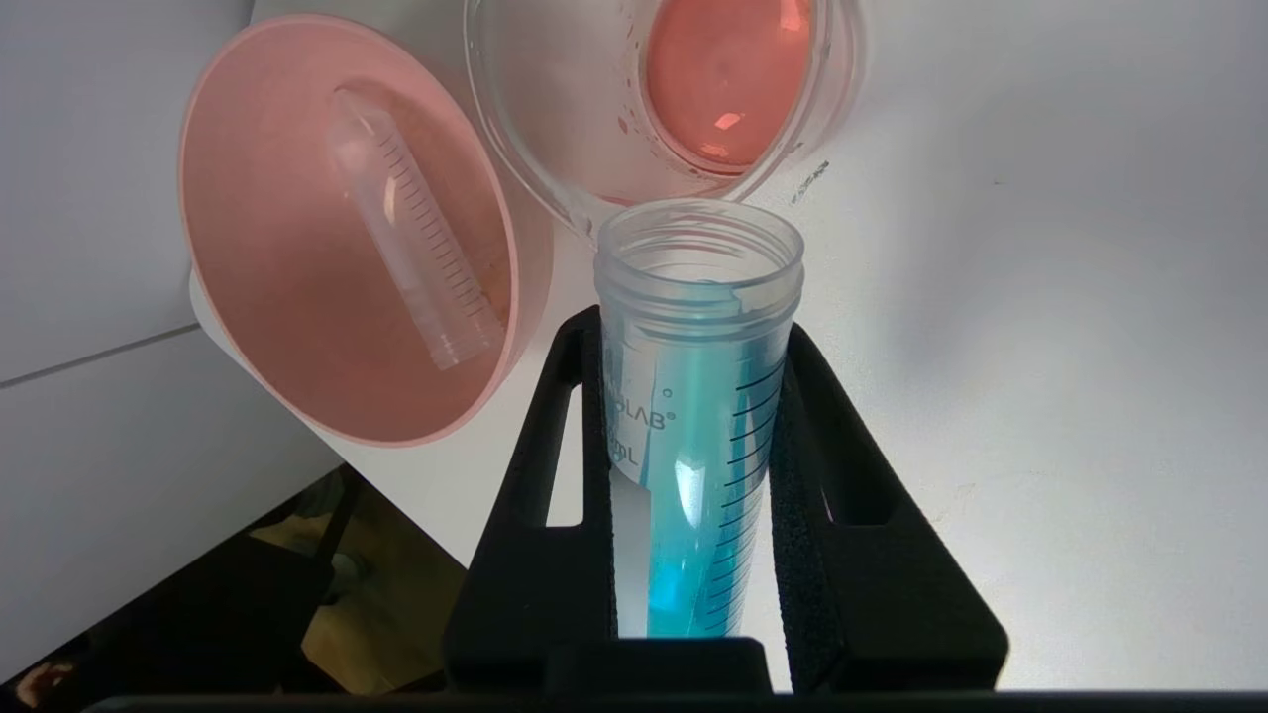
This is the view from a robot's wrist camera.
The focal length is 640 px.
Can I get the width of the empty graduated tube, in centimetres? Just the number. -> 2.8
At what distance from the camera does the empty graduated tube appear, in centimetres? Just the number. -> 25.3
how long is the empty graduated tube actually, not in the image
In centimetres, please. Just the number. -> 11.7
